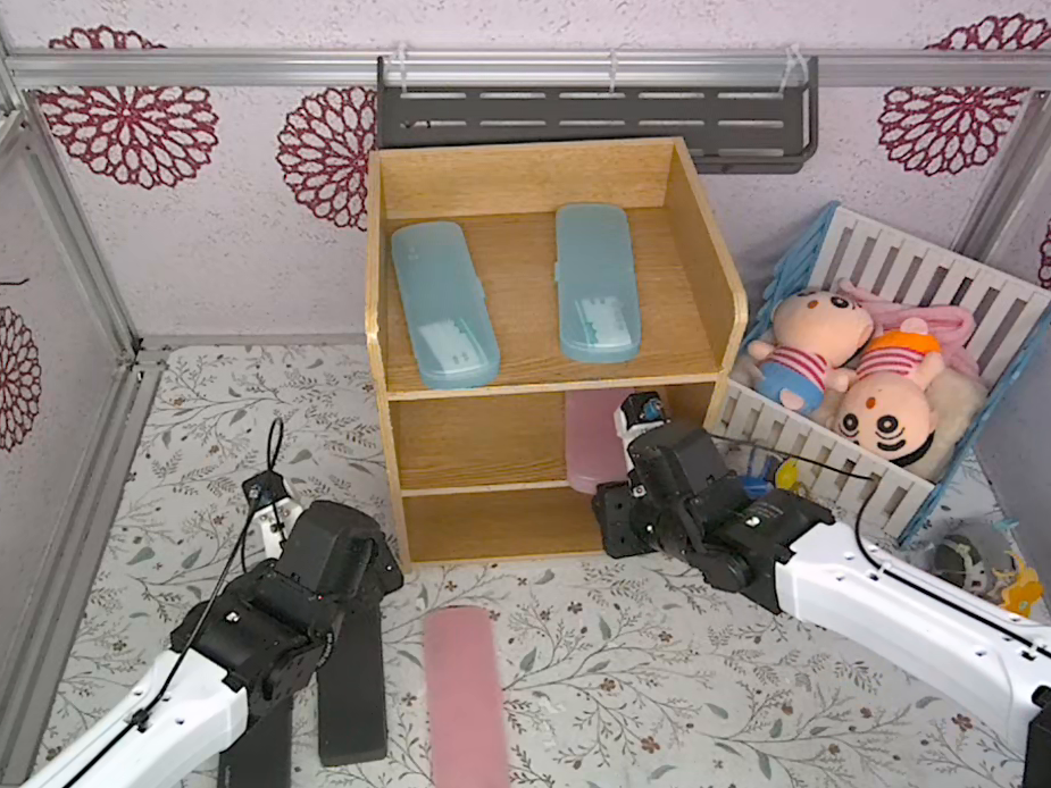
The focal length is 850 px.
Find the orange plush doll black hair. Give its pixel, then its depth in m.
(899, 402), 0.985 m
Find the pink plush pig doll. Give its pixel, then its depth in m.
(816, 333), 1.050 m
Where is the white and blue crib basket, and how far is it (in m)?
(877, 360), 1.036 m
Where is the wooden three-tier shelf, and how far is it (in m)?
(506, 285), 0.840 m
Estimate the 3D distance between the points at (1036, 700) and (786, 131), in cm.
69.7
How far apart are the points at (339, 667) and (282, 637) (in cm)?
35.9
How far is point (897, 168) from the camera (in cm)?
108.0
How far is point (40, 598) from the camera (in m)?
1.03
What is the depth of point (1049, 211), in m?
1.02
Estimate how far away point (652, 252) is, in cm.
87.6
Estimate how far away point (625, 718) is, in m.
0.89
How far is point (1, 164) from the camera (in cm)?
92.4
